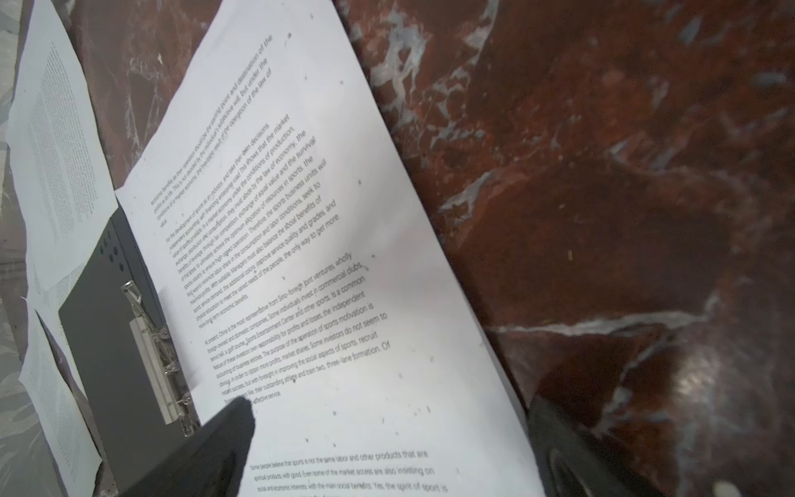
Suppose the arm on whichever side of the frame is closer handles the open folder at 99,344. Is that the left-side arm? Yes.
If the camera rolled a full turn around its lens axis, which side of the image would the open folder at 99,344 be on, left or right? Left.
